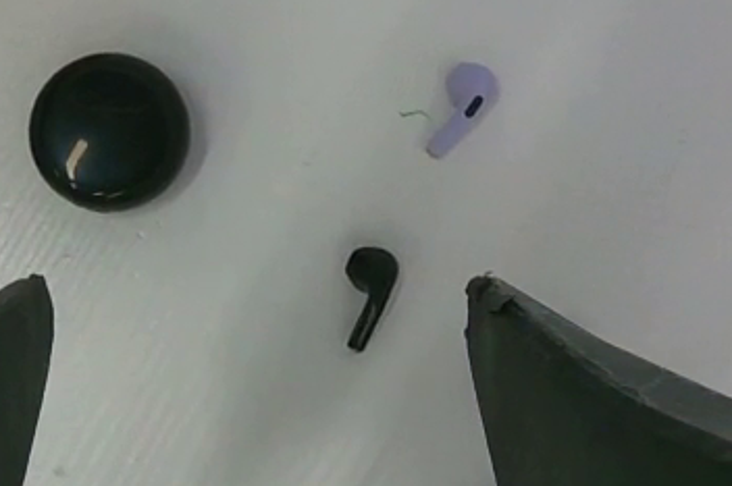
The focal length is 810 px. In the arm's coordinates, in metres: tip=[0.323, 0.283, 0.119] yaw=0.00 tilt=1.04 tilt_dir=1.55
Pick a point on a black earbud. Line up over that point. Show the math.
Black earbud: pixel (373, 266)
Where the gripper would land: (250, 305)
Error right in the image ~ 0.038 m
Error up in the image ~ 0.012 m
Image right, in the arm's axes = (cos(yaw), sin(yaw)) = (cos(0.00), sin(0.00)) = (1.000, 0.000)
Image up, in the arm's axes = (-sin(yaw), cos(yaw)) = (0.000, 1.000)
Move = error right * image right + error up * image up = 0.038 * (1.000, 0.000) + 0.012 * (0.000, 1.000) = (0.038, 0.012) m
Goal = tip + move = (0.323, 0.283) + (0.038, 0.012) = (0.361, 0.295) m
Length of the move = sqrt(0.038**2 + 0.012**2) = 0.040 m
Lined up already (within 0.02 m)? 0.040 >= 0.02, so no
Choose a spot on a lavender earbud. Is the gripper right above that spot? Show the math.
Lavender earbud: pixel (473, 90)
Where the gripper would land: (250, 305)
Error right in the image ~ 0.070 m
Error up in the image ~ 0.067 m
Image right, in the arm's axes = (cos(yaw), sin(yaw)) = (cos(0.00), sin(0.00)) = (1.000, 0.000)
Image up, in the arm's axes = (-sin(yaw), cos(yaw)) = (0.000, 1.000)
Move = error right * image right + error up * image up = 0.070 * (1.000, 0.000) + 0.067 * (0.000, 1.000) = (0.070, 0.067) m
Goal = tip + move = (0.323, 0.283) + (0.070, 0.067) = (0.393, 0.350) m
Length of the move = sqrt(0.070**2 + 0.067**2) = 0.097 m
Lined up (within 0.02 m)? 0.097 >= 0.02, so no
